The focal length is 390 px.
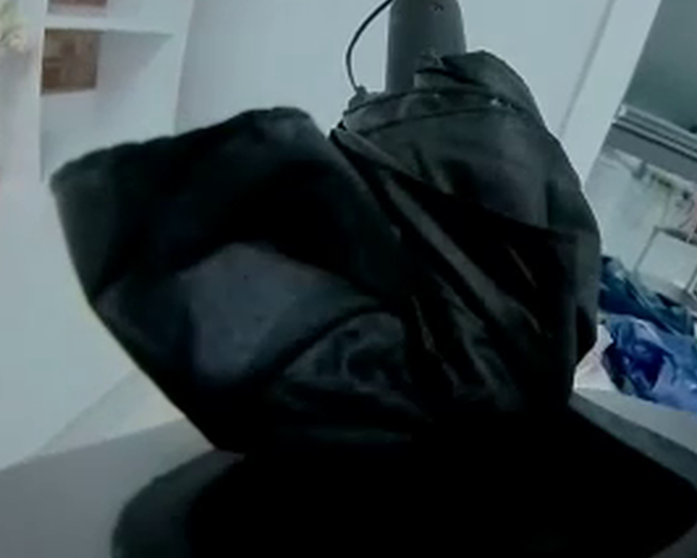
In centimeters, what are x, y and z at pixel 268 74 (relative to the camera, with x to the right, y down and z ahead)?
(-22.2, -50.9, 93.8)

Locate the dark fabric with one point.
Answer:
(362, 265)

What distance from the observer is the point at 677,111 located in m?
0.955

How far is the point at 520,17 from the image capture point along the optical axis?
65.7cm

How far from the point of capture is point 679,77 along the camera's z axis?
0.886 m

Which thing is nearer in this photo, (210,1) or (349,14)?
(349,14)

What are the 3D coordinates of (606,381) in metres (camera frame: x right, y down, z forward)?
(0.762, 0.345, 1.049)

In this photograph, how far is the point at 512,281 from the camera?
0.260 feet

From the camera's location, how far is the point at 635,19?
0.555m

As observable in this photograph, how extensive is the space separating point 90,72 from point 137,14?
0.201 m

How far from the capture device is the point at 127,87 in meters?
0.731

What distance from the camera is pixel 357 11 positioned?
782 mm

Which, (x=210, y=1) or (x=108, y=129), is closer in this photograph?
(x=108, y=129)

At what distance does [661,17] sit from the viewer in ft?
2.620

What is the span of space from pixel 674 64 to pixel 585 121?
2.162 ft

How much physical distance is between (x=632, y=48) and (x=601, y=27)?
8.2 cm

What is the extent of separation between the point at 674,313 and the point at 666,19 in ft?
3.742
